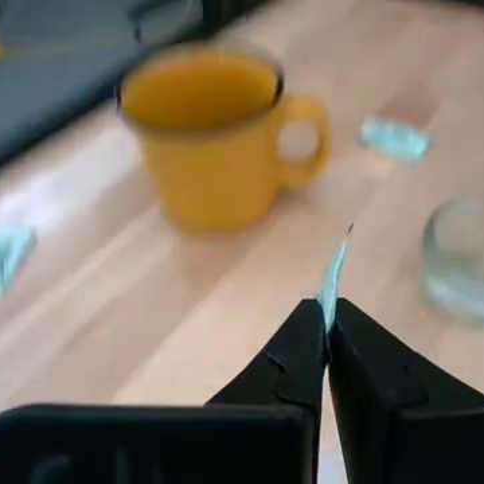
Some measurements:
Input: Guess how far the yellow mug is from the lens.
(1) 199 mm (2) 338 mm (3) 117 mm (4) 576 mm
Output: 2
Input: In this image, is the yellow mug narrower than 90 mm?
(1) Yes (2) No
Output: 2
